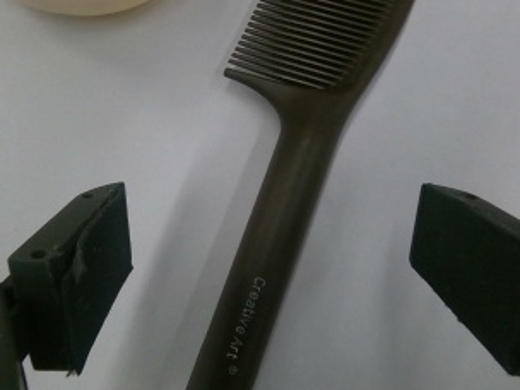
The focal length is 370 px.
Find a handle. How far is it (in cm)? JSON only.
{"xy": [254, 291], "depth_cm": 11.3}
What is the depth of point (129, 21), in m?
0.142
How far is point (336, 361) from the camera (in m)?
0.128
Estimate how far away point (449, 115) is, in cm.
13.3
